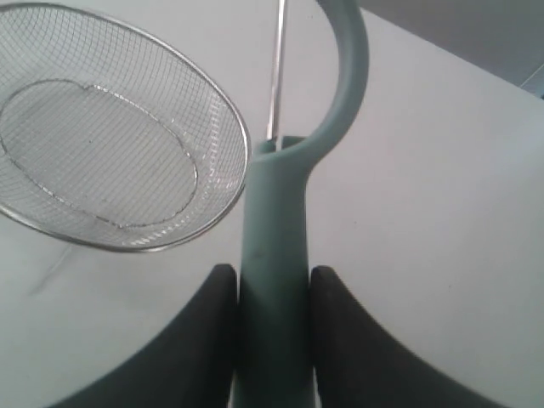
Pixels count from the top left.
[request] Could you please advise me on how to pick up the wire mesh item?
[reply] Gently, by its metal rim.
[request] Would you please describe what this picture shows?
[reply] Two dark gripper fingers are around a teal handle with a curved arm and a thin metal part, beside a round wire mesh basket on a pale surface.
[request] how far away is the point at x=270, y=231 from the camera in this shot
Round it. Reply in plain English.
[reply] The camera is 4 inches from the point at x=270, y=231.
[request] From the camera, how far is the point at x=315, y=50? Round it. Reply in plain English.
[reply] Roughly 23 inches.
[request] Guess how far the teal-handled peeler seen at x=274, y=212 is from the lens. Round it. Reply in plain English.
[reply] Approximately 4 inches.
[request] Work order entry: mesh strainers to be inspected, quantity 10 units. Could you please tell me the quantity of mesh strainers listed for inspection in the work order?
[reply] The work order lists 10 units.
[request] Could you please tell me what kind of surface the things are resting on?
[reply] They are on a plain, pale, smooth surface.
